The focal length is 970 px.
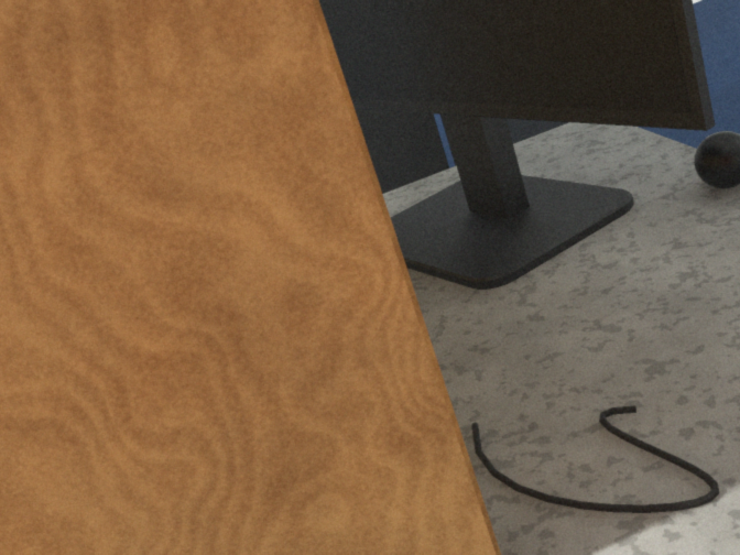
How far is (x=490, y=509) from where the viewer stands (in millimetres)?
504

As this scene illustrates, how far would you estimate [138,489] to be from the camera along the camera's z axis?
1.273ft

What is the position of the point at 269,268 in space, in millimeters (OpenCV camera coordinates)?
(-39, -4, 370)

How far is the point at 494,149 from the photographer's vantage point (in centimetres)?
81.1

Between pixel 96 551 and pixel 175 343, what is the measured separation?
9.6 centimetres

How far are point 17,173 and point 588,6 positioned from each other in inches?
16.19

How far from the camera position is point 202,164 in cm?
35.2

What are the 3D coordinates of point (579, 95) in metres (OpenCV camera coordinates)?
(0.144, -0.125, 0.669)

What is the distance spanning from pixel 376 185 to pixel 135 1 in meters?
0.112

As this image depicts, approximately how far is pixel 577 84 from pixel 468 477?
1.126 ft

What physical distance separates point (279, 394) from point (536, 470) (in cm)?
19.1

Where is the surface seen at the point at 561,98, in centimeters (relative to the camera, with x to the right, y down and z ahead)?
(13.5, -12.6, 68.7)

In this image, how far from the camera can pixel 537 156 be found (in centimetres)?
98.7

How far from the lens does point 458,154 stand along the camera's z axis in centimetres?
85.0

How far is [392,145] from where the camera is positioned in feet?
8.985

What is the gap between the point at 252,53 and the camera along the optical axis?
1.128 ft

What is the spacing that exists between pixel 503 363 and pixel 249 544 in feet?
0.889

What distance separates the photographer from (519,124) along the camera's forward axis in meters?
2.597
